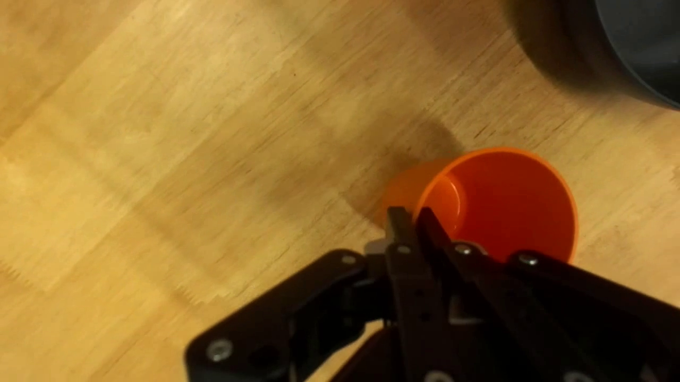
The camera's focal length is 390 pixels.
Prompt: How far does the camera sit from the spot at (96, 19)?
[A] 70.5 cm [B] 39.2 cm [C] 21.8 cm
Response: [C] 21.8 cm

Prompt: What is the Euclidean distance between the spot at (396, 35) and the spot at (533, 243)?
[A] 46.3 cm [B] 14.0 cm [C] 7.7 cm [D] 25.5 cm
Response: [B] 14.0 cm

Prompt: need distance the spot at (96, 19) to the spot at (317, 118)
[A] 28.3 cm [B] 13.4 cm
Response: [B] 13.4 cm

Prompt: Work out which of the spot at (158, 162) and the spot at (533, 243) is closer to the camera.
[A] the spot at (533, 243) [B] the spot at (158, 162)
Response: [A] the spot at (533, 243)

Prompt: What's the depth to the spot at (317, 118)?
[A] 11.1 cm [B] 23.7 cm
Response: [B] 23.7 cm

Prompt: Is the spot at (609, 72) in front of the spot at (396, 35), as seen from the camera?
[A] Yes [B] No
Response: [A] Yes

